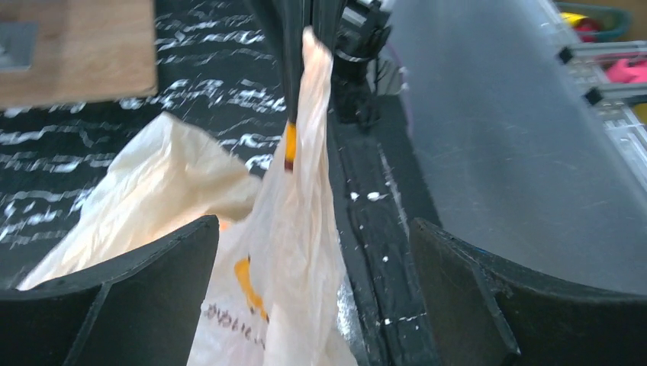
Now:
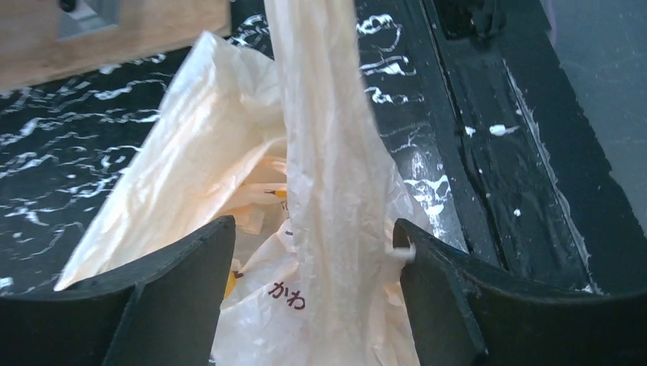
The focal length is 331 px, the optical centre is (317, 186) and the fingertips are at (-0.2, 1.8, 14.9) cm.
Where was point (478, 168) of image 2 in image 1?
[360, 224]
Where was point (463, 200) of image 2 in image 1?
[349, 250]
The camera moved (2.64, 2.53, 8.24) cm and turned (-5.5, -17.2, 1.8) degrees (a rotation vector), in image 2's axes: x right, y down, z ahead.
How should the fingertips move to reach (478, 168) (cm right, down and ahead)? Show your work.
In image 1: (360, 224)
Lens distortion: small
Without the rotation = (360, 224) rotated by (5.5, 17.2, -1.8) degrees = (469, 191)
Shift in y = 191 - 168 = 23 px
Pixels from centre = 191 - 186 = 5 px
Depth = (focal length * move down - pixels from centre * move ahead) / shift = (331 * 2.53 - 5 * 8.24) / 23 = (837.43 - 41.2) / 23 = 796.23 / 23 = 34.6 cm
Right of the camera ~ 17.0 cm
Down from the camera ~ -1.9 cm
From the fingertips = (right, down, depth) - fingertips = (17.0, -1.9, 34.6) - (-0.2, 1.8, 14.9) = (17.2, -3.7, 19.7) cm
Between the fingers? no
